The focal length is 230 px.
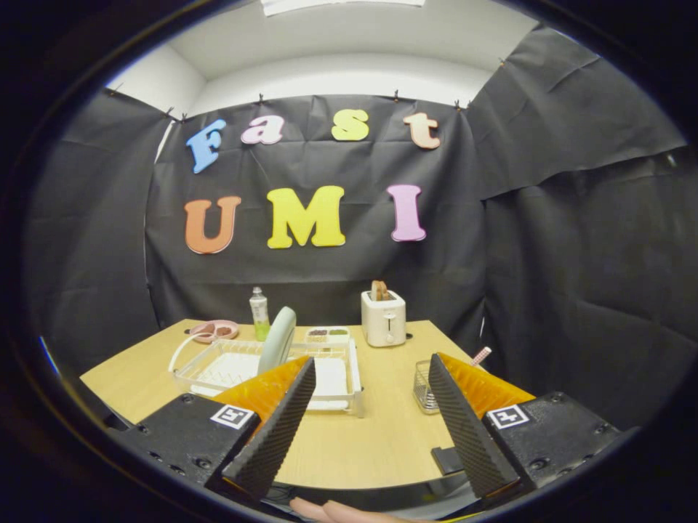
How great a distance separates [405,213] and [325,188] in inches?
15.61

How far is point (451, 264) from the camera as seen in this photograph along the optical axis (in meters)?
1.058

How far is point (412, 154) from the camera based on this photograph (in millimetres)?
1057

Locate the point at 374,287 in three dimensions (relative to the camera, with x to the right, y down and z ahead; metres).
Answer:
(0.084, 0.101, 0.791)

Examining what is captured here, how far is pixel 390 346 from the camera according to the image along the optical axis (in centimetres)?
68.5

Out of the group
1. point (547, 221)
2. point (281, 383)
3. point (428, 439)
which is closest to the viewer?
point (281, 383)

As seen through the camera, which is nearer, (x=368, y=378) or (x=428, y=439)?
(x=428, y=439)

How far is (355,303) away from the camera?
103.6cm

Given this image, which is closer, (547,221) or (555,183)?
(555,183)

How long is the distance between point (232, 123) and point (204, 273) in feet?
3.150

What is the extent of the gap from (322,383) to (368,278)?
641 mm

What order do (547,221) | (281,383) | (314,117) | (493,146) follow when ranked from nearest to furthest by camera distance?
(281,383) → (547,221) → (493,146) → (314,117)

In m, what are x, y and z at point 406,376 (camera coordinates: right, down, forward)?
(0.130, 0.320, 0.489)

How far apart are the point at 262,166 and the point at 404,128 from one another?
0.778 metres

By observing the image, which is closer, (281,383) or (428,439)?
(281,383)

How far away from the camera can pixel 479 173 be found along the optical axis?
40.33 inches

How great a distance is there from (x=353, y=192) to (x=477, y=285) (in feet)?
2.615

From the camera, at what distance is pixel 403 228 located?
3.436 feet

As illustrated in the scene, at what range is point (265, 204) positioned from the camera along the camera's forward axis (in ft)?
3.332

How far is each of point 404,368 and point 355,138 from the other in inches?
45.88

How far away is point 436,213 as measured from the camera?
41.77 inches

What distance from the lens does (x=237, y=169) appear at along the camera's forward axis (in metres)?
0.991

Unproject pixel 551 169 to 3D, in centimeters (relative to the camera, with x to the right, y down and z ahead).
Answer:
(66.9, -37.4, 50.2)
